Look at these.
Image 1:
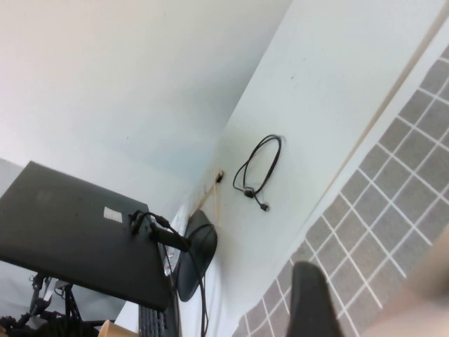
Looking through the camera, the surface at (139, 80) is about 122 cm away.
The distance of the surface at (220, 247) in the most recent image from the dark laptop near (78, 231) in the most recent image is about 28 cm.
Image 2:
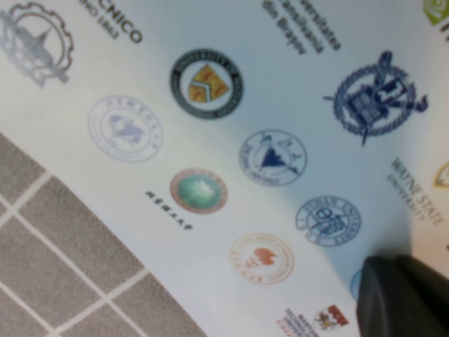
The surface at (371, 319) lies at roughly 10 cm from the camera.
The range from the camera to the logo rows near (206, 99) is 11 cm.
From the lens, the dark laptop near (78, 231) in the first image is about 83 cm away.
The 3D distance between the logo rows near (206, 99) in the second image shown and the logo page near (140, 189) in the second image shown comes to 4 cm.
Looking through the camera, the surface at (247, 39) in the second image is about 10 cm away.
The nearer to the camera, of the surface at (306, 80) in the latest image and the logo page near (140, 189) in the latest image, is the surface at (306, 80) in the latest image.
